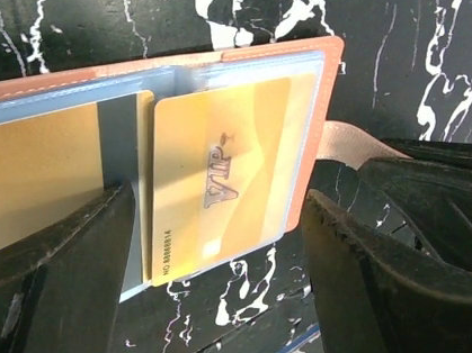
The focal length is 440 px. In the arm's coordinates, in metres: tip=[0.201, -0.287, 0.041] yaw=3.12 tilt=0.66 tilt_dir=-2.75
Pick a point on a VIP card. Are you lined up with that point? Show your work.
VIP card: pixel (217, 175)
Where the gripper would land if it went straight down: (193, 175)
Offset right in the image ≈ 0.010 m
Offset up in the image ≈ -0.006 m
Image right, in the arm's axes = (cos(yaw), sin(yaw)) = (cos(3.12), sin(3.12)) = (-1.000, 0.022)
Image up, in the arm's axes = (-sin(yaw), cos(yaw)) = (-0.022, -1.000)
Move = offset right × image right + offset up × image up = 0.010 × (-1.000, 0.022) + (-0.006) × (-0.022, -1.000) = (-0.010, 0.006) m
New position = tip + move = (0.201, -0.287) + (-0.010, 0.006) = (0.191, -0.281) m
Length of the move = √((-0.010)² + 0.006²) = 0.012 m
Lined up (within 0.02 m)? 0.012 < 0.02, so yes
